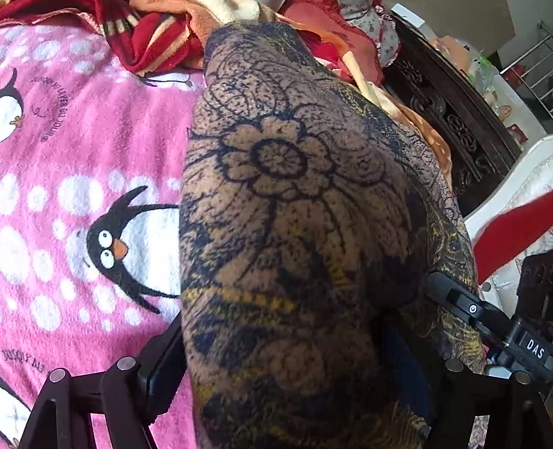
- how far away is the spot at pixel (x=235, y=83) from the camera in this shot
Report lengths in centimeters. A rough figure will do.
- 11 cm
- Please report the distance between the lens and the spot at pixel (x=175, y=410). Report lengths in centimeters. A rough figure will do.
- 9 cm
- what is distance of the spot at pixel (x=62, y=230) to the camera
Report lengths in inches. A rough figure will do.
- 3 in
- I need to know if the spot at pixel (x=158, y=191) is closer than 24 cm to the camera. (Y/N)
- Y
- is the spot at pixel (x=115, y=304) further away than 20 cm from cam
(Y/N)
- N
